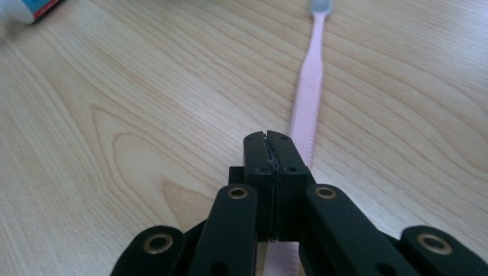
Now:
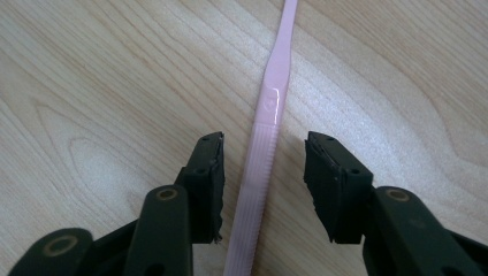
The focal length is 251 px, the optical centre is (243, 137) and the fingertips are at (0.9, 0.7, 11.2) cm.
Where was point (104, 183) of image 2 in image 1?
[140, 173]
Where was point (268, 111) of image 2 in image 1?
[307, 95]
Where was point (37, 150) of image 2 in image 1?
[82, 145]
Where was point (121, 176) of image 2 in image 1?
[160, 166]
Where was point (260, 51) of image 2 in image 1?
[295, 62]
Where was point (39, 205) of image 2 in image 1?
[67, 198]
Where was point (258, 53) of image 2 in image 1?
[293, 64]
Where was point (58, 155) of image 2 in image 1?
[101, 149]
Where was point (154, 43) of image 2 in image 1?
[205, 61]
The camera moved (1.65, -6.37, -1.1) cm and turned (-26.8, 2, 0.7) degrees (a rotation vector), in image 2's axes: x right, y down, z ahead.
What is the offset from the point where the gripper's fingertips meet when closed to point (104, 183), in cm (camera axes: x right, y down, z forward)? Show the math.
Same point in image 1: (140, 173)
Lens distortion: small
With the camera's turn undone = (140, 173) rotated by (26.8, -2, -0.7) degrees = (124, 53)
Shift in y = 53 - 183 = -130 px
Pixels from centre = 53 - 137 = -84 px
Depth = (focal length * move down - pixels from centre * move ahead) / shift = (251 * (-6.37) - (-84) * (-1.1)) / (-130) = (-1598.87 - 92.4) / (-130) = -1691.27 / (-130) = 13.0 cm
Right of the camera = (x - centre x) * depth / focal length = (104 - 243) * 13.0 / 251 = -7.2 cm
Down from the camera = (y - centre y) * depth / focal length = (183 - 137) * 13.0 / 251 = 2.4 cm
Offset = (right, down, depth) - fingertips = (-7.2, 2.4, 13.0) - (0.9, 0.7, 11.2) = (-8.1, 1.7, 1.8) cm
Is that point where the fingertips would close? no
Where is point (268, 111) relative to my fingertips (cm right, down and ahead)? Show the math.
Same point in image 1: (307, 95)
Lens distortion: small
With the camera's turn undone = (307, 95) rotated by (26.8, -2, -0.7) degrees = (309, -47)
Shift in y = -47 - 111 = -158 px
Pixels from centre = -47 - 137 = -184 px
Depth = (focal length * move down - pixels from centre * move ahead) / shift = (251 * (-6.37) - (-184) * (-1.1)) / (-158) = (-1598.87 - 202.4) / (-158) = -1801.27 / (-158) = 11.4 cm
Right of the camera = (x - centre x) * depth / focal length = (268 - 243) * 11.4 / 251 = 1.1 cm
Down from the camera = (y - centre y) * depth / focal length = (111 - 137) * 11.4 / 251 = -1.2 cm
Offset = (right, down, depth) - fingertips = (1.1, -1.2, 11.4) - (0.9, 0.7, 11.2) = (0.2, -1.9, 0.2) cm
Is that point where the fingertips would close? maybe
